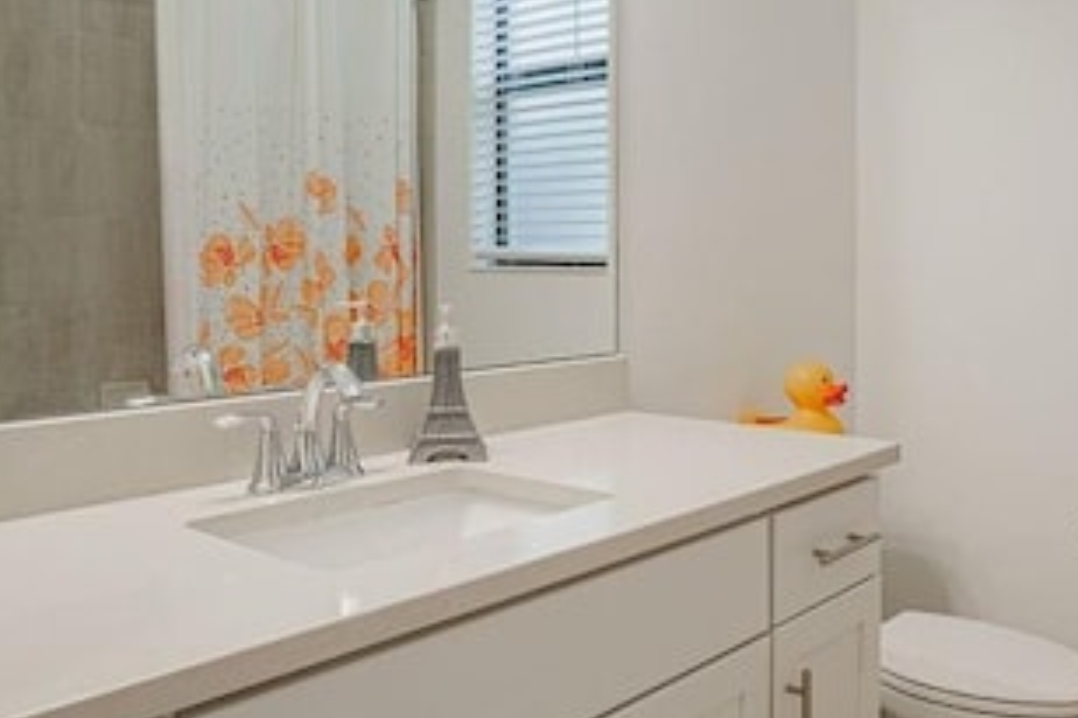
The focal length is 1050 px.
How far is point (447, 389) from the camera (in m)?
1.490
